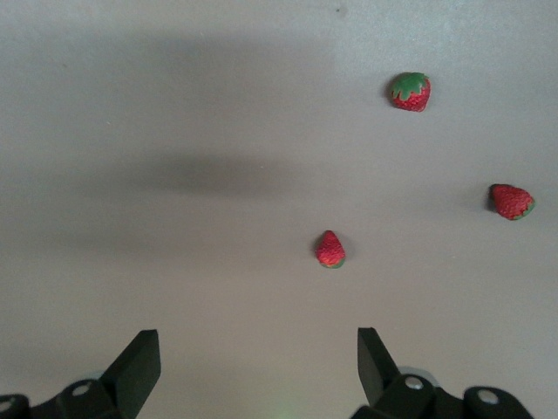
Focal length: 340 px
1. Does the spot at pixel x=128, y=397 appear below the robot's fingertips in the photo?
Yes.
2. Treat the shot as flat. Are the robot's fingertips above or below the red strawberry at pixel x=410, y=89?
Below.
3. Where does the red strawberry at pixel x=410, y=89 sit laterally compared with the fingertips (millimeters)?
Right by 117 mm.
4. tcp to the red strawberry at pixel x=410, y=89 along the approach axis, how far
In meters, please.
0.127 m.
